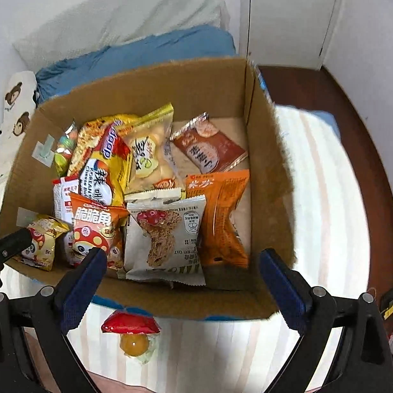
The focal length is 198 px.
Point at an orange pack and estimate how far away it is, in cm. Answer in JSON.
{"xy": [222, 217], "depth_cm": 19.5}
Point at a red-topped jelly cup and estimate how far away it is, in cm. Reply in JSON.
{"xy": [134, 335], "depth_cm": 20.0}
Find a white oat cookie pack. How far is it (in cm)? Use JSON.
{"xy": [165, 236], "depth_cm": 18.3}
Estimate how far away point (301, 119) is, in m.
0.26
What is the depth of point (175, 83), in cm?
21.8
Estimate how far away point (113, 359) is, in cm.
20.2
